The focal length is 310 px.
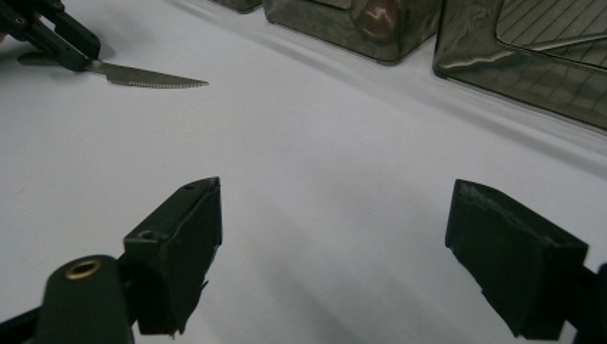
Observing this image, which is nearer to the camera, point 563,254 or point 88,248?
point 563,254

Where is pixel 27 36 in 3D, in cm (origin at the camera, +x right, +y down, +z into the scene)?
(-23.2, -11.4, 26.2)

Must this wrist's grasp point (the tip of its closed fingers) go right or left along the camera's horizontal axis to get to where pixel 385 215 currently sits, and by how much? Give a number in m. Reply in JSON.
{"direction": "right", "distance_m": 0.030}

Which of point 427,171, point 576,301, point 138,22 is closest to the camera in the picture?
point 576,301

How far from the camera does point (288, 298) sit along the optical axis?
0.418 ft

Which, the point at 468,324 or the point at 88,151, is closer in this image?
the point at 468,324

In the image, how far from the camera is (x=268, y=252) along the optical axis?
0.466ft

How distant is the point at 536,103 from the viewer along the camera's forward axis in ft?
0.56

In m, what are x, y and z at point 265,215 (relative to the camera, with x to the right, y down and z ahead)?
(-0.019, 0.022, 0.155)

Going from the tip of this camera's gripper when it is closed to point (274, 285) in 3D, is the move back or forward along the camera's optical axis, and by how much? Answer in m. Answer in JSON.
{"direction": "forward", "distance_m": 0.019}

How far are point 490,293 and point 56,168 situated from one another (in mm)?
250

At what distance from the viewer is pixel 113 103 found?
0.25 m

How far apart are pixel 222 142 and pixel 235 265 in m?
0.08

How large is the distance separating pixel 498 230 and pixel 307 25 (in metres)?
0.23

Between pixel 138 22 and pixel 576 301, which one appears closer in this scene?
pixel 576 301

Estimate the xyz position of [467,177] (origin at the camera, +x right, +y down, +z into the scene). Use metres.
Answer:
(0.080, 0.002, 0.151)

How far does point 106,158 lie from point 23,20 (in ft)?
0.53

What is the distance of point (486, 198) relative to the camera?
0.265 ft

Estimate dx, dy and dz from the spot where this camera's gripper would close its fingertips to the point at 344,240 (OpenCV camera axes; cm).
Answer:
(1.0, 2.4, 2.8)

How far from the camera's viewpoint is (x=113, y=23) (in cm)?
35.9

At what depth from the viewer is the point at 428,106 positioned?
187mm

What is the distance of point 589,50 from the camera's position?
0.20m

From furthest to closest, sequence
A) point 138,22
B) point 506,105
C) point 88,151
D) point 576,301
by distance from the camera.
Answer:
point 138,22, point 88,151, point 506,105, point 576,301

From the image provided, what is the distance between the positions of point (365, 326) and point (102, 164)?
18.7 centimetres

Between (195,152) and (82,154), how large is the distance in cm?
8.6

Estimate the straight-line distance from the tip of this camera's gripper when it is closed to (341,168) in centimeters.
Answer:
5.7

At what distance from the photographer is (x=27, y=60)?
0.32m
